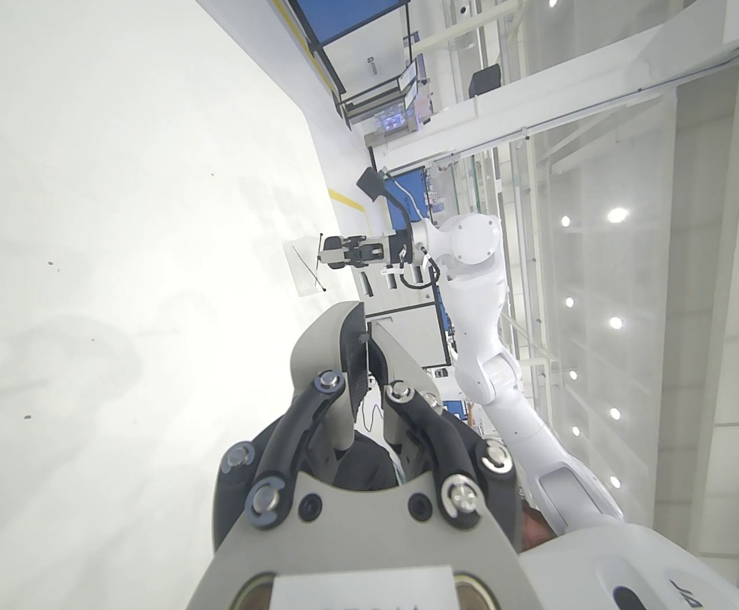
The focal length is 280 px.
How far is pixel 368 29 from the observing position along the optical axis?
2.33 meters

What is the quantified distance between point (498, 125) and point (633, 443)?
4666 mm

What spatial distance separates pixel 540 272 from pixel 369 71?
12.886 feet

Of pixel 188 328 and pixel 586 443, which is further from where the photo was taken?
pixel 586 443

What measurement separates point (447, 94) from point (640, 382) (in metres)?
4.76

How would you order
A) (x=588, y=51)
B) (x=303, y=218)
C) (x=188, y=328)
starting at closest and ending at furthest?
1. (x=188, y=328)
2. (x=303, y=218)
3. (x=588, y=51)

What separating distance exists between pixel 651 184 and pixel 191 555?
4.23 m

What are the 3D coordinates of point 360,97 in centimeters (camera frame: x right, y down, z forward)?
(-7.2, -257.7, 293.0)

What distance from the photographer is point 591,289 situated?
3.70 metres

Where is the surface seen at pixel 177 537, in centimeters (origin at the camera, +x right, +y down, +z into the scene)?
(-14.5, 16.3, 19.3)

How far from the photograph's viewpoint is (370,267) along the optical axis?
1.22m

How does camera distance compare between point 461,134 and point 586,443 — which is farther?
point 586,443

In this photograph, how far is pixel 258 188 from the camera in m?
0.38

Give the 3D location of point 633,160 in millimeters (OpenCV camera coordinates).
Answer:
(2877, -1767, 2714)

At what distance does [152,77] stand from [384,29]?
3275 mm

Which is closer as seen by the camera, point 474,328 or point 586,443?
point 474,328

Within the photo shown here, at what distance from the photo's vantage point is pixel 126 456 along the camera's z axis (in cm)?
17.6

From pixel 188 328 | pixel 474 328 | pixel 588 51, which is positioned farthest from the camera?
pixel 588 51

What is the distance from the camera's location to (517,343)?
17.204 feet

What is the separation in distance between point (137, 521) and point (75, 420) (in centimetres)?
8.1

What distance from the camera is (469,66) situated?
3581mm

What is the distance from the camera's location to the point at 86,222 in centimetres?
17.8

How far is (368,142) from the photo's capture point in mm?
3725
